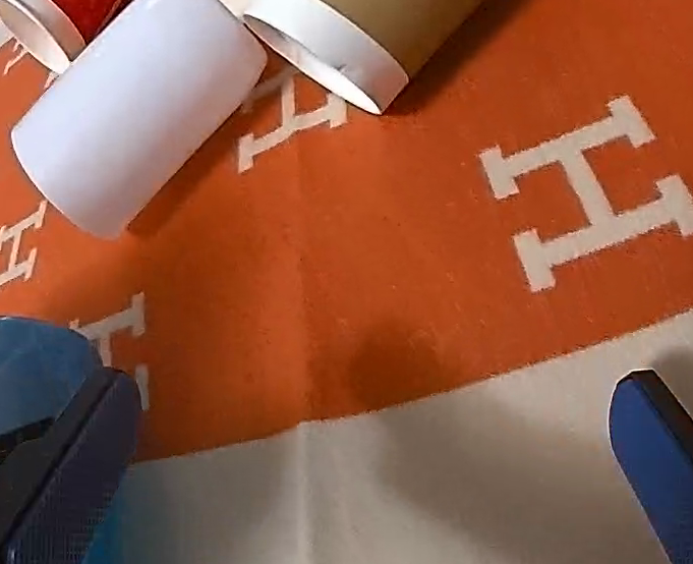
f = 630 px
Report the depth value at the surface at [382, 542]. Use a full sentence.
Looking through the camera, the surface at [382, 542] is about 14.4 cm away.
Which of the surface at [31, 372] or the surface at [67, 169] is the shorter distance from the camera? Use a full sentence.
Of the surface at [67, 169] and the surface at [31, 372], the one nearer the lens is the surface at [31, 372].
Estimate the true distance between the surface at [626, 127] and the surface at [656, 122]. Use a full sentence.
Going straight from the surface at [626, 127] to the surface at [656, 122] covers 0.9 cm.
depth of the surface at [656, 122]
Use a full sentence.
The distance between the lens and the surface at [656, 122] is 14.7 cm.
i need the depth for the surface at [189, 227]
Use a full sentence.
The surface at [189, 227] is at a depth of 22.7 cm.
